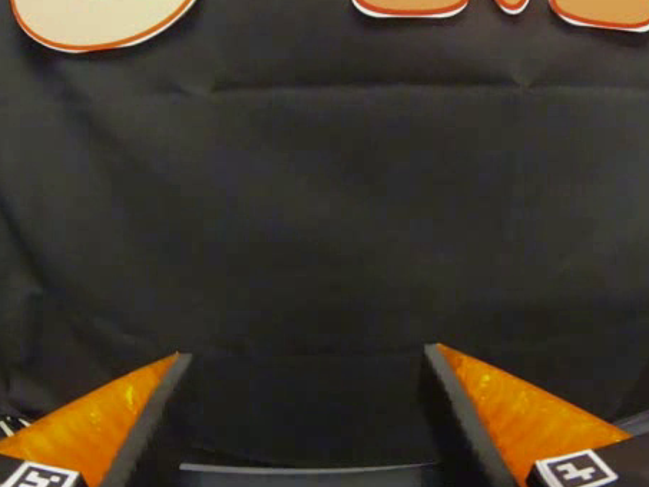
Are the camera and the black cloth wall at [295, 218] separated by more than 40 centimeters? Yes.
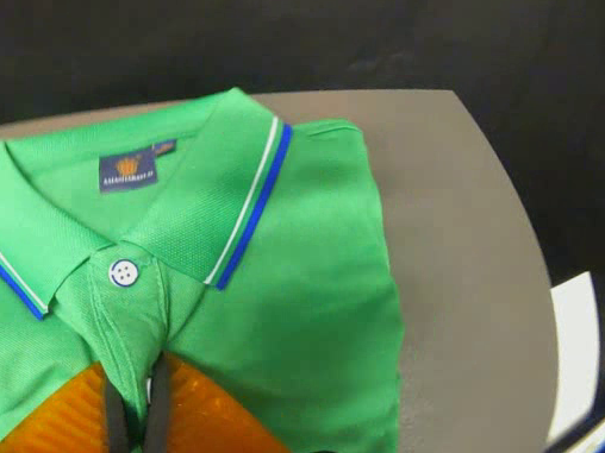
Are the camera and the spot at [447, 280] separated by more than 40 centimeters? No.
